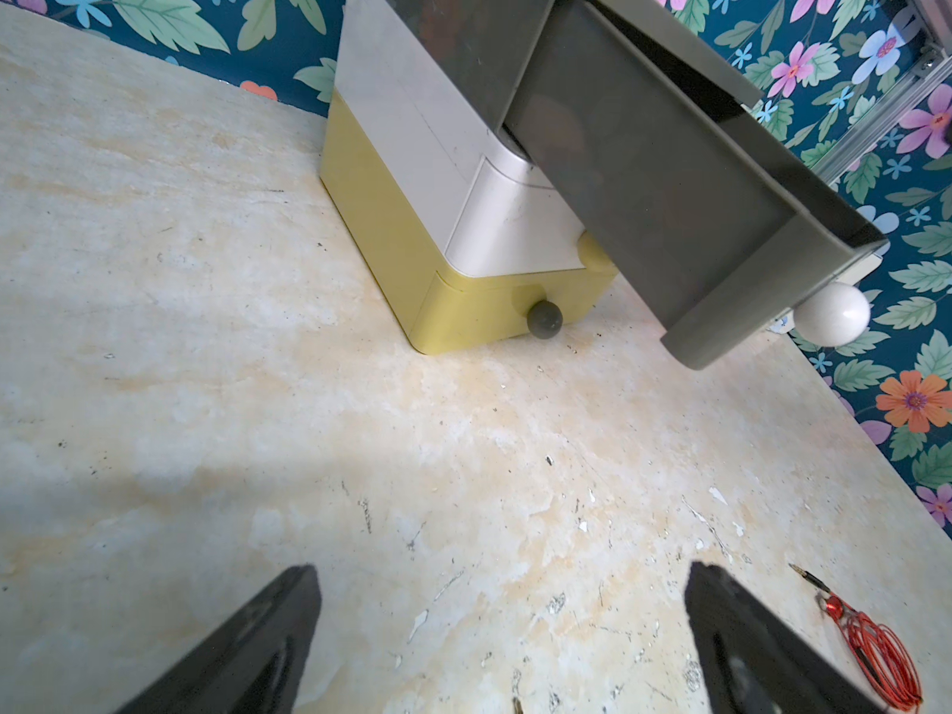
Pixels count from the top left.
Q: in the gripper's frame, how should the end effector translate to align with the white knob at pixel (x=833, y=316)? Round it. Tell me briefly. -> Move the gripper 15 cm right and 2 cm up.
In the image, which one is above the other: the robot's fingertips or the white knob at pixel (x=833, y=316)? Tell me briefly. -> In the image, the white knob at pixel (x=833, y=316) is above the robot's fingertips.
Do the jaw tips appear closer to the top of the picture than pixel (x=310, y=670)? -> Yes.
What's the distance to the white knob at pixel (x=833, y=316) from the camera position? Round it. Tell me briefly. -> Depth: 18 cm.
